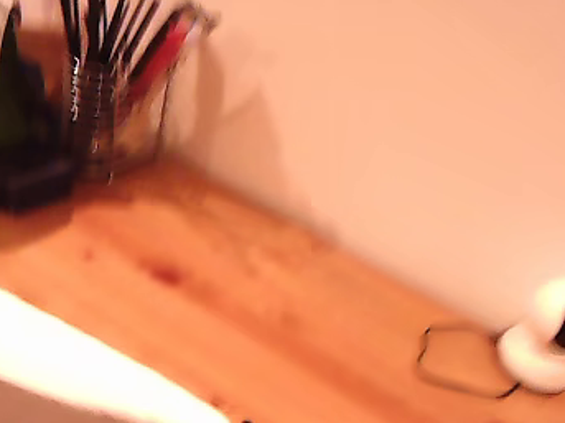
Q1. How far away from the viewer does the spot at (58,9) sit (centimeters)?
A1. Maybe 86 cm.

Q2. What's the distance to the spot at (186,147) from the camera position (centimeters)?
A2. The camera is 101 cm from the spot at (186,147).

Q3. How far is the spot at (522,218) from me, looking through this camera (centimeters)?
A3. Depth: 81 cm.

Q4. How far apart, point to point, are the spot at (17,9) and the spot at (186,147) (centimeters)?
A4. I get 29 cm.

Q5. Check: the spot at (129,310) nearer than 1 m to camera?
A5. Yes

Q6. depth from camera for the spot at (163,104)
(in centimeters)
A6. Depth: 99 cm.

